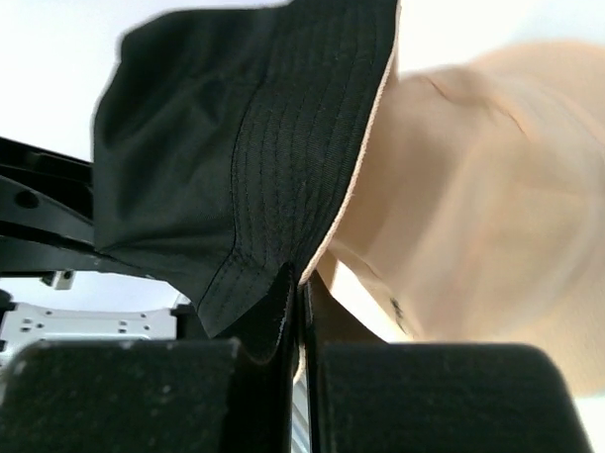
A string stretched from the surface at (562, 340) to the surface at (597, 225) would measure 8.4 cm.
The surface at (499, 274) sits 28.8 cm from the camera.
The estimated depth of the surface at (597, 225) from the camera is 26.5 cm.
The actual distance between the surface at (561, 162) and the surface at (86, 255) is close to 31.7 cm.
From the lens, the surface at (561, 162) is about 28.3 cm away.
